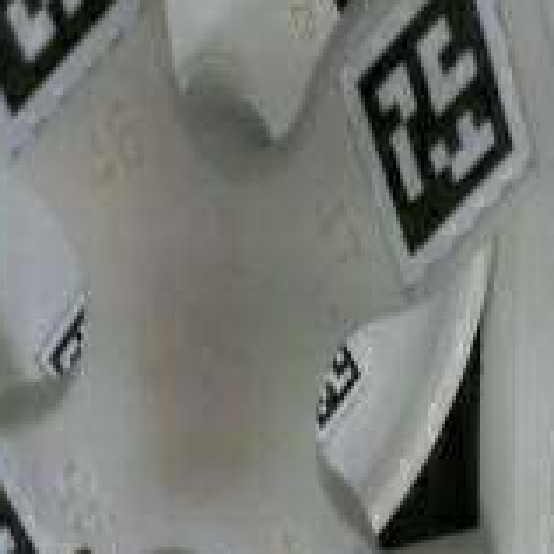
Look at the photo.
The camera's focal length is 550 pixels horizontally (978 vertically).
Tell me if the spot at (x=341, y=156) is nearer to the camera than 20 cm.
yes
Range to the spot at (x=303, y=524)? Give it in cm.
roughly 10.2 cm
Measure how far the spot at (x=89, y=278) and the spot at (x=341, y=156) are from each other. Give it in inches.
roughly 1.7 in
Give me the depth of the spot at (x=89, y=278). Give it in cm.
roughly 9.1 cm
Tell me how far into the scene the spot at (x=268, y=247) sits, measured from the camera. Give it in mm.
roughly 92 mm
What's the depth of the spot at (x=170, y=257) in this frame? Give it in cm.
roughly 9.1 cm
